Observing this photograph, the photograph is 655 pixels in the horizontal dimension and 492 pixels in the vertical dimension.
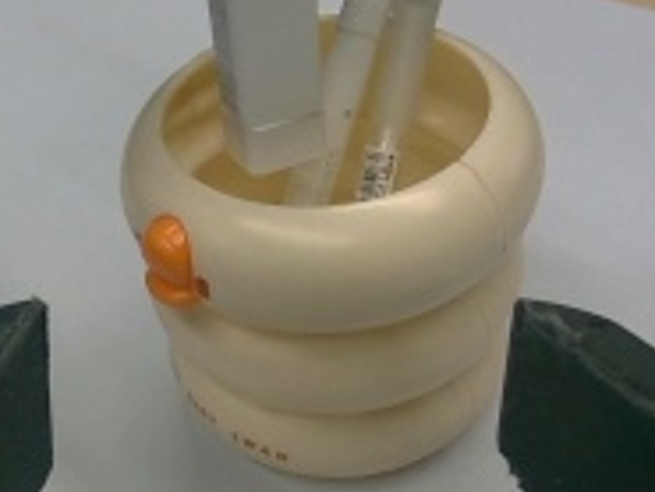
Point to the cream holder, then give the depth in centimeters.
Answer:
(334, 299), 16.2 centimeters

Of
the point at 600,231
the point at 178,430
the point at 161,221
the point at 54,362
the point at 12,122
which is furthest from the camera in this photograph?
the point at 12,122

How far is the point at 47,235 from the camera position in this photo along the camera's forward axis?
0.302m

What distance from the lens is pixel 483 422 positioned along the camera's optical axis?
0.761ft

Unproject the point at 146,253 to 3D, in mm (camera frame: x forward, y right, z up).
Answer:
(167, -40, -2)

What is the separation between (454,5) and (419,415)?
0.890 ft

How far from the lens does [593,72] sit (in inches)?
14.22

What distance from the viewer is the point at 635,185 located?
0.999ft

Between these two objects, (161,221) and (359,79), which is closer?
(161,221)

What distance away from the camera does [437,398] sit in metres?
0.202

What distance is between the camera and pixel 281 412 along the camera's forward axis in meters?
0.197

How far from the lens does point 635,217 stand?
0.293 m

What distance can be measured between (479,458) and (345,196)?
0.278 ft

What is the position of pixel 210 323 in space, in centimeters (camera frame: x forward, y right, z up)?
(18.1, -2.8, -1.9)

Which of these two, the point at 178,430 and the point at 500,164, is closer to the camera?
the point at 500,164

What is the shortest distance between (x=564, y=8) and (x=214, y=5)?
10.91 inches

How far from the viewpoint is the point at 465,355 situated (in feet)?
0.635
